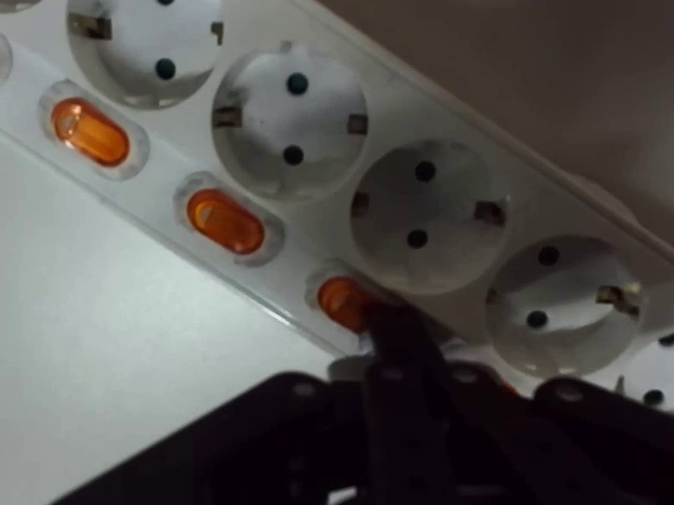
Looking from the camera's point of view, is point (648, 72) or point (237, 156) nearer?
point (237, 156)

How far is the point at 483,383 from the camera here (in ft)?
0.421

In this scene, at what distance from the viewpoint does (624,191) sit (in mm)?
208

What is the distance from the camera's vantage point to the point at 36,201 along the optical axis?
0.672 feet

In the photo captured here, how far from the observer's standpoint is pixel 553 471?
9.4 centimetres

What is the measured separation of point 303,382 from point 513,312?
0.085 meters

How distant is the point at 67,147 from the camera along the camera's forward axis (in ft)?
0.536

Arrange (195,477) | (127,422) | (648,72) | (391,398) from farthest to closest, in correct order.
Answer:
1. (127,422)
2. (648,72)
3. (391,398)
4. (195,477)

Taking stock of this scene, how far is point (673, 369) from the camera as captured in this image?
18.9 centimetres

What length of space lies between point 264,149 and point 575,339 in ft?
0.335

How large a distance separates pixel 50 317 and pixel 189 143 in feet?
0.323

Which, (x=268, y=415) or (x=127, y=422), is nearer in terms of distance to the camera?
(x=268, y=415)

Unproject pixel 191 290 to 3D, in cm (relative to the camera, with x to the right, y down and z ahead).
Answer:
(-5.0, 1.3, 21.5)

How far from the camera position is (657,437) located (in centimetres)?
11.2

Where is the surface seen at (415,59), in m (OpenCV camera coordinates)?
(0.023, -0.058, 0.195)

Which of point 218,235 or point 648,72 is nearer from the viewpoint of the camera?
point 218,235

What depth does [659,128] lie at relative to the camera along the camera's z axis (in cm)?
20.3

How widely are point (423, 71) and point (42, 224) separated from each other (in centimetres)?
13.3

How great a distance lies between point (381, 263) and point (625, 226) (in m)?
0.061

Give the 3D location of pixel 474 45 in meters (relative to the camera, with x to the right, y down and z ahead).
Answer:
(0.040, -0.061, 0.195)

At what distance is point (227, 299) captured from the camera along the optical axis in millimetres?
216

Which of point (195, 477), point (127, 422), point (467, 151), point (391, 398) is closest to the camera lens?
point (195, 477)

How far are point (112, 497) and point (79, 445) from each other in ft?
0.536
